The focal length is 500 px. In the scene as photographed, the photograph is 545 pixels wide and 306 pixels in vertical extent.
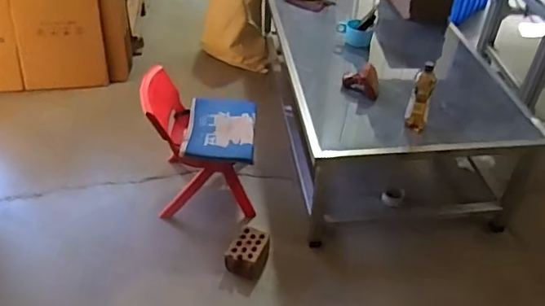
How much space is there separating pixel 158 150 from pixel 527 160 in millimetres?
1430

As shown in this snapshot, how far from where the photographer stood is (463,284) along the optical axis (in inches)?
69.79

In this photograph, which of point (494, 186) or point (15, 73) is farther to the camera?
point (15, 73)

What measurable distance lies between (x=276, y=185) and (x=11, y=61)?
1.484 m

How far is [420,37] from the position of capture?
2.269 m

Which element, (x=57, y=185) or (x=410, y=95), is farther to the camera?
(x=57, y=185)

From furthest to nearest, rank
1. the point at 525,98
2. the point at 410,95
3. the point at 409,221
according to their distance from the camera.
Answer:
the point at 525,98, the point at 409,221, the point at 410,95

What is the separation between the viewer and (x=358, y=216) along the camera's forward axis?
2001mm

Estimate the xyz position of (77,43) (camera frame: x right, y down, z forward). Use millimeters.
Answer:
(-987, -557, 2549)

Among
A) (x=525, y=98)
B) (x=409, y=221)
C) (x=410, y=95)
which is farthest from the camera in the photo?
(x=525, y=98)

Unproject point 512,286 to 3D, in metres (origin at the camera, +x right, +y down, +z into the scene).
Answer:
(0.799, 0.446, 1.672)

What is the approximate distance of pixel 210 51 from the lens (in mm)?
2751

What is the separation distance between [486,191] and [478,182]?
0.049m

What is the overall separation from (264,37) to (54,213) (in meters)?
1.420

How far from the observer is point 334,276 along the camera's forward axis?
193.1 cm

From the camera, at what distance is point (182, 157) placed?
1.766 meters

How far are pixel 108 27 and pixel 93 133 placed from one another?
69.4cm

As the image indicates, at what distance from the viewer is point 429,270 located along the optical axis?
1846mm

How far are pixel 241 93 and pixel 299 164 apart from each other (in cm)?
63.8

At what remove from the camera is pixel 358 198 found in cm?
202.3

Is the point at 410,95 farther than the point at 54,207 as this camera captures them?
No

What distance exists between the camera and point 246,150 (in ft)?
5.914

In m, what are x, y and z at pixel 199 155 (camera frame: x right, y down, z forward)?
(-0.255, 0.007, 1.758)
